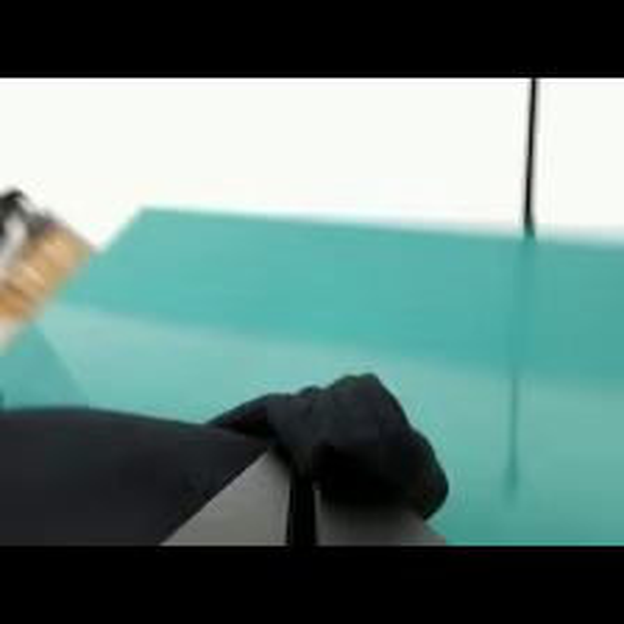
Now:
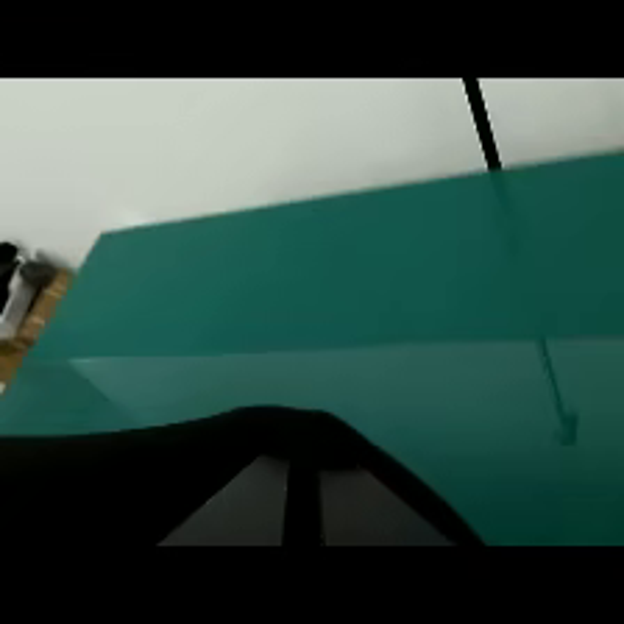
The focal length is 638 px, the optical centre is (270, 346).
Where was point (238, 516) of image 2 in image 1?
on the gripper
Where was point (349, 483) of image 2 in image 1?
on the gripper
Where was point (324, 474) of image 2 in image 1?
on the gripper
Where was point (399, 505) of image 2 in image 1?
on the gripper
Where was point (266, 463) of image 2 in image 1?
on the gripper
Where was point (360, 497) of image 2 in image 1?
on the gripper
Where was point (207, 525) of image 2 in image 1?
on the gripper
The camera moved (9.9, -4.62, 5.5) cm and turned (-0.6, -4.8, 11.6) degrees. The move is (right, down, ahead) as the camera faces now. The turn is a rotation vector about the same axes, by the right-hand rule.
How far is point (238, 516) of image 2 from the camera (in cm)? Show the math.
In image 1: it moves with the camera, so can't triangulate
Depth ≈ 11.7 cm
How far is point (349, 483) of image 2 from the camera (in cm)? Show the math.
In image 1: it moves with the camera, so can't triangulate
Depth ≈ 13.3 cm
